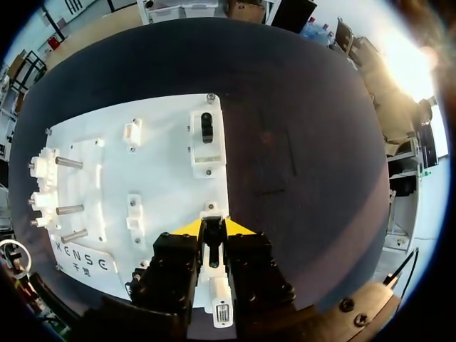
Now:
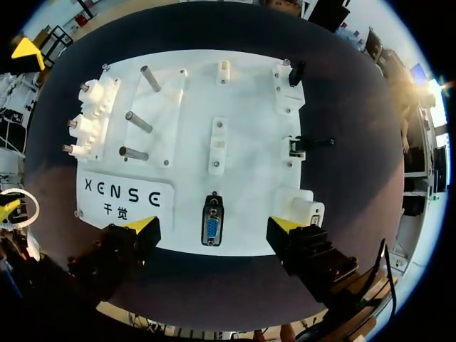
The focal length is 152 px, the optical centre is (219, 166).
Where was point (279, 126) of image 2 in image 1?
[198, 194]
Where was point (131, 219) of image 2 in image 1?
[93, 276]
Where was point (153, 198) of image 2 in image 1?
[101, 263]
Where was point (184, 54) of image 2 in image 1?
[103, 114]
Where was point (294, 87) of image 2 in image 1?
[210, 142]
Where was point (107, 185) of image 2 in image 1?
[70, 249]
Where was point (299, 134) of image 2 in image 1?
[224, 198]
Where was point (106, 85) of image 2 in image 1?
[47, 159]
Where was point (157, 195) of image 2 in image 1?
[103, 262]
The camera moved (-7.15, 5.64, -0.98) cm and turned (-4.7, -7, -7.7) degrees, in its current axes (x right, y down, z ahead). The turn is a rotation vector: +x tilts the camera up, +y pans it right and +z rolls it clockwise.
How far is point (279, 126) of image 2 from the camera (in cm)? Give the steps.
Same point in image 1: (198, 194)
Lens distortion: too large to triangulate
Depth: about 15.2 cm
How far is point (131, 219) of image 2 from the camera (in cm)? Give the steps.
Same point in image 1: (93, 276)
Lens distortion: too large to triangulate
Depth: about 14.6 cm
